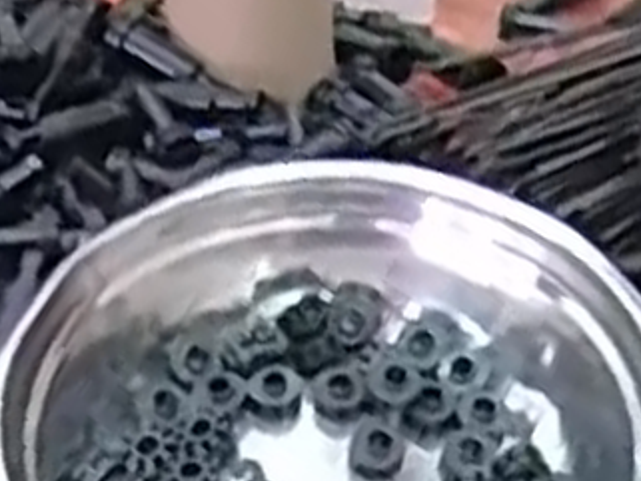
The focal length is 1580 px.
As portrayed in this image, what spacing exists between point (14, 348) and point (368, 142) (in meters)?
0.253

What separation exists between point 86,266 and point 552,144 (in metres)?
0.266

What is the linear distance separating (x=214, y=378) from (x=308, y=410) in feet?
0.118

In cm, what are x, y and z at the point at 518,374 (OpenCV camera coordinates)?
(7.3, 4.9, 57.7)

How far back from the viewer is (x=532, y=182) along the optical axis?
0.705m

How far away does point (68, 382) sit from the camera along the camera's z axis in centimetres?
54.3

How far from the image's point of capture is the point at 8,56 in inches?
29.31

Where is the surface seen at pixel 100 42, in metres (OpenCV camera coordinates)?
(-0.102, -0.092, 0.757)

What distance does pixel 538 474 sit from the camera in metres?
0.545

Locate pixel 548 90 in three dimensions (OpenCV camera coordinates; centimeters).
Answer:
(11.2, -7.4, 77.7)

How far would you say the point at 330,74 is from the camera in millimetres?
797

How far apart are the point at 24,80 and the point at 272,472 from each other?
0.274m

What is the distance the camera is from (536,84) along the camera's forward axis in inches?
30.74

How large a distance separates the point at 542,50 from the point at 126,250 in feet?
1.093

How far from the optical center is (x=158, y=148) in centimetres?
73.0

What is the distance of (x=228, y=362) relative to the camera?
578 millimetres

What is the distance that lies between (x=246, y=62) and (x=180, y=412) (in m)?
0.272

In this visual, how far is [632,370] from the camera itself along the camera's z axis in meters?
0.509
